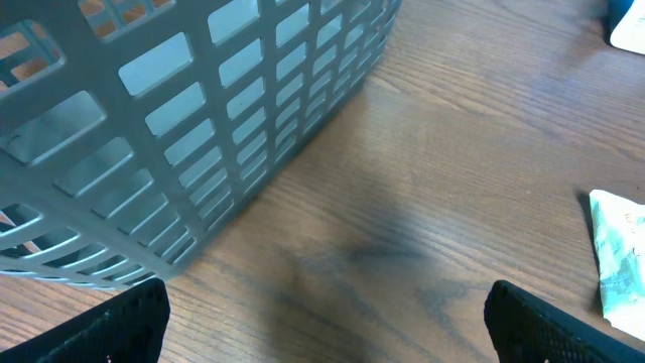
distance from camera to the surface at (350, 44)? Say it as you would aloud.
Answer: twenty-four centimetres
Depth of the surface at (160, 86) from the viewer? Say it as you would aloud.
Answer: twelve centimetres
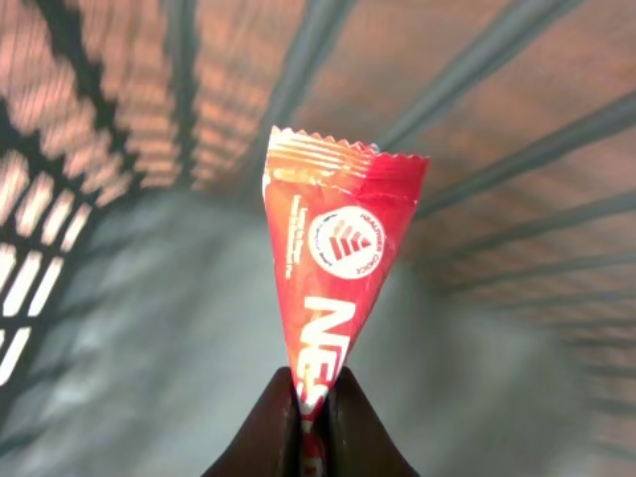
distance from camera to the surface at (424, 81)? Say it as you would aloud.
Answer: sixteen centimetres
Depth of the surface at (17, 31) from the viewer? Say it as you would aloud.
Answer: fifteen centimetres
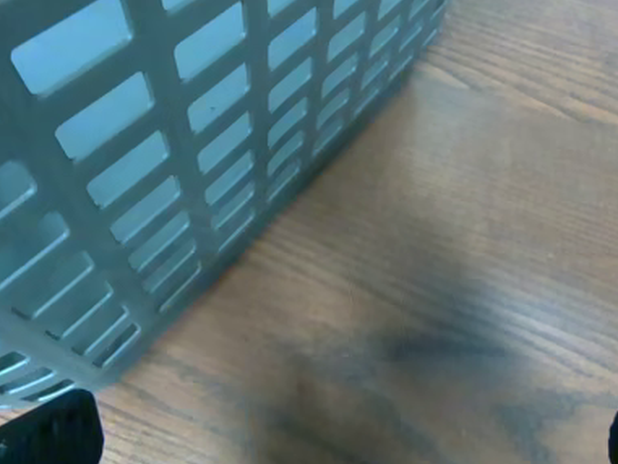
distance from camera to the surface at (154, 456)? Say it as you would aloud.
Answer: twenty-four centimetres
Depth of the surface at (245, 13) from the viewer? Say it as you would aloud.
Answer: fifteen centimetres
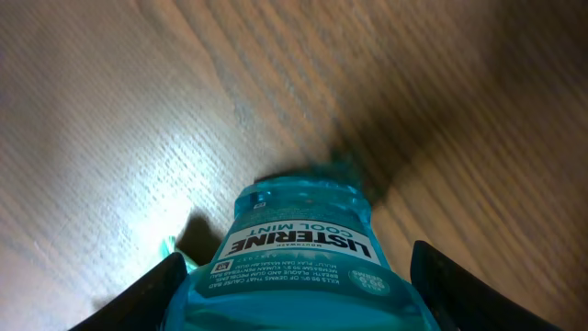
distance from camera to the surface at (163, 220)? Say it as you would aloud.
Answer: twenty-one centimetres
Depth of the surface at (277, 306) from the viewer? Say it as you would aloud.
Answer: seven centimetres
